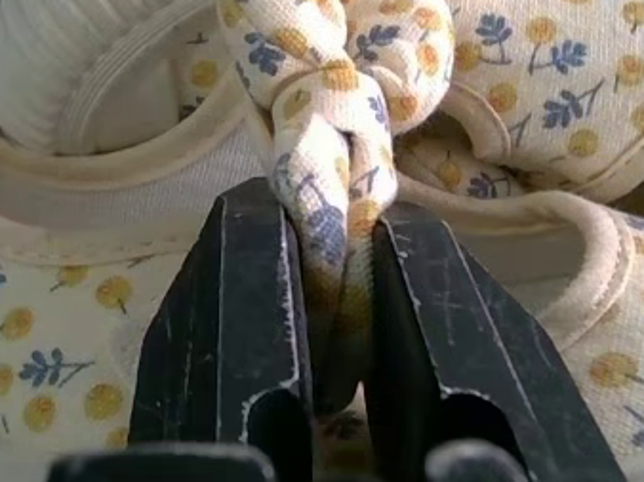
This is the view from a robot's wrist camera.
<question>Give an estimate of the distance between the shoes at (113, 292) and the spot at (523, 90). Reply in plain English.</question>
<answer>The distance from the shoes at (113, 292) to the spot at (523, 90) is 2.7 in.</answer>
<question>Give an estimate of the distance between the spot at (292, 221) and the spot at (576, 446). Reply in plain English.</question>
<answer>The distance from the spot at (292, 221) to the spot at (576, 446) is 1.6 in.</answer>
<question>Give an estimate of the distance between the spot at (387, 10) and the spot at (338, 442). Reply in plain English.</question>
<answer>The distance from the spot at (387, 10) to the spot at (338, 442) is 2.4 in.</answer>
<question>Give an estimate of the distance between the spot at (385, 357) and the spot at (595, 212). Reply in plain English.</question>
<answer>The distance from the spot at (385, 357) to the spot at (595, 212) is 1.4 in.</answer>
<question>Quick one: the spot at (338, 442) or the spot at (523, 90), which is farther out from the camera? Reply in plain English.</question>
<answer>Of the spot at (523, 90) and the spot at (338, 442), the more remote from the camera is the spot at (523, 90).</answer>
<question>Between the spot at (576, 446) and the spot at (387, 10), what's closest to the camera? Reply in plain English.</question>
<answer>Of the spot at (576, 446) and the spot at (387, 10), the shallower in depth is the spot at (576, 446).</answer>
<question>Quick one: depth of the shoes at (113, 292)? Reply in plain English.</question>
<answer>The depth of the shoes at (113, 292) is 4.1 in.</answer>
